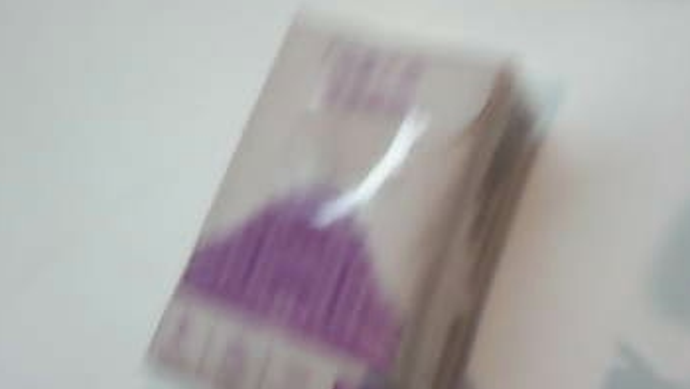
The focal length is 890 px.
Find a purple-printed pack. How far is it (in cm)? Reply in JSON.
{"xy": [326, 303], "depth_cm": 15.9}
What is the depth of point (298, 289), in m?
0.16
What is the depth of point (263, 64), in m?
0.23
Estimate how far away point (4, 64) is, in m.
0.26
